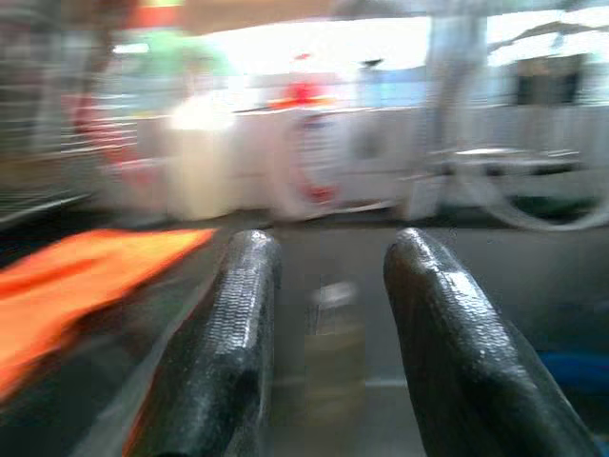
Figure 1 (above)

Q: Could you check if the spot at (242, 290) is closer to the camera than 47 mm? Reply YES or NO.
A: NO
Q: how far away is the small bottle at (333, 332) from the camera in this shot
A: 422 mm
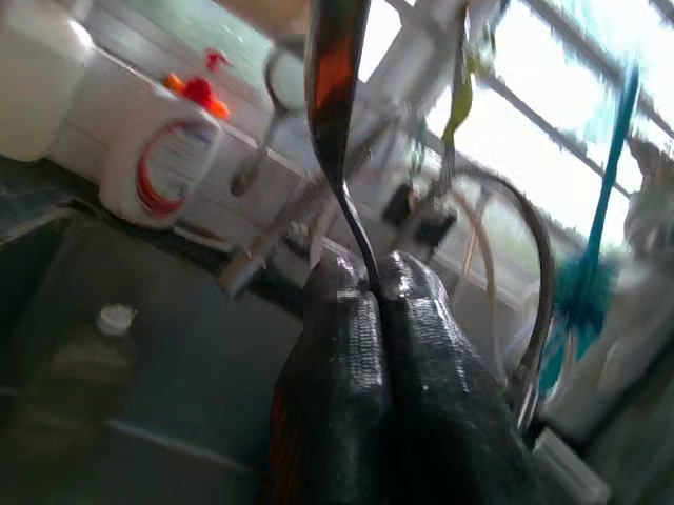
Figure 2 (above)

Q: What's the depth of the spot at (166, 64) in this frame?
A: 499 mm
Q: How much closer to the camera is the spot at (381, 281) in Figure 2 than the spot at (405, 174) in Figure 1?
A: 390 mm
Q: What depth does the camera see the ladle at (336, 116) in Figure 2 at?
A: 82 mm
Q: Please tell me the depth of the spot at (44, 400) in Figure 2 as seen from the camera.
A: 381 mm
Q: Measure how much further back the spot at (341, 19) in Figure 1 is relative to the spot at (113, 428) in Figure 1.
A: 297 mm
